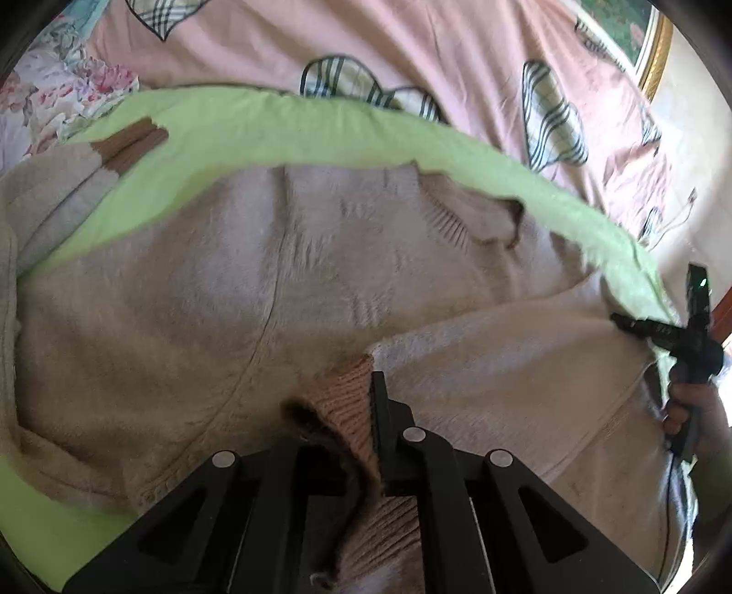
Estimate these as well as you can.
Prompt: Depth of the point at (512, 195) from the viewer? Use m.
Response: 0.310 m

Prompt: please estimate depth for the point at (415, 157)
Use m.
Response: 0.266 m

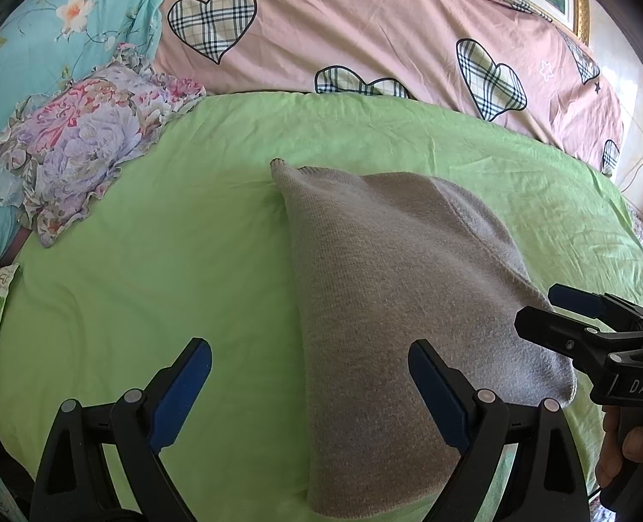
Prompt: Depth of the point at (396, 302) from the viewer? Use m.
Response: 0.149 m

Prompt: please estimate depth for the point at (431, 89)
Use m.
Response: 0.433 m

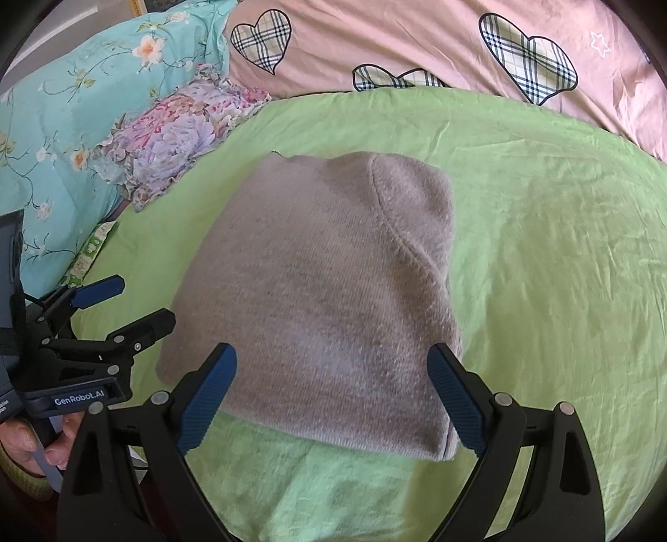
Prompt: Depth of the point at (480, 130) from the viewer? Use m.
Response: 0.307 m

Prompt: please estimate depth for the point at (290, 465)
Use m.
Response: 0.141 m

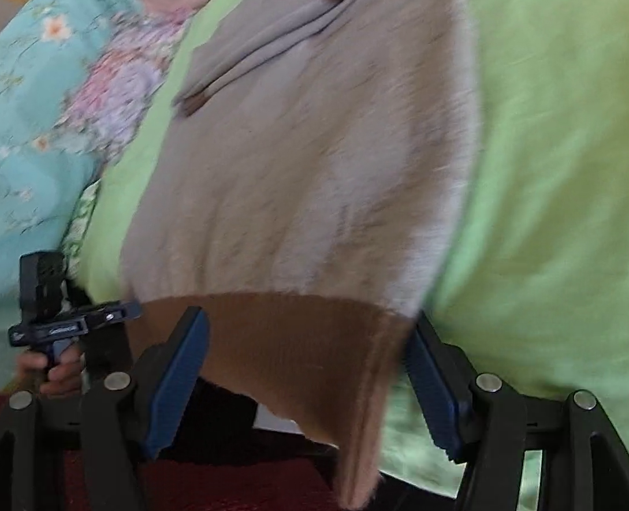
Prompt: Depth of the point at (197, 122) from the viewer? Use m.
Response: 0.407 m

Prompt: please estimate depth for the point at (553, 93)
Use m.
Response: 0.105 m

